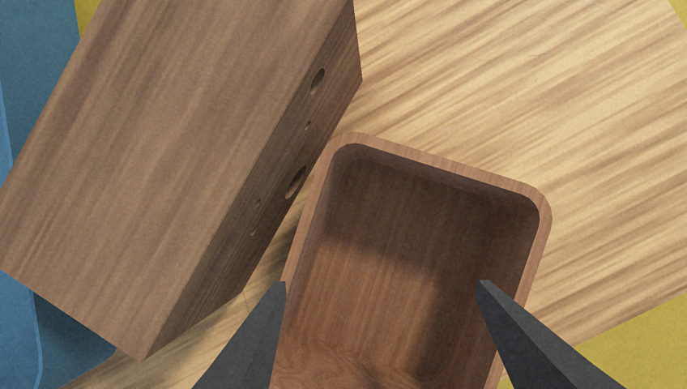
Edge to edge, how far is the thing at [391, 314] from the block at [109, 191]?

0.01 meters

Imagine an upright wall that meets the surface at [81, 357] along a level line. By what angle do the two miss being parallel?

0 deg

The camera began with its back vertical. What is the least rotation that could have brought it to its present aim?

85 deg

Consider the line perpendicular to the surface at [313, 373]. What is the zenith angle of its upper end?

90 deg

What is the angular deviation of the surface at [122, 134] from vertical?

90 deg

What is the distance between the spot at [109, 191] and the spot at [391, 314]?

0.14 meters

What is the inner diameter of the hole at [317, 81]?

0.01 meters

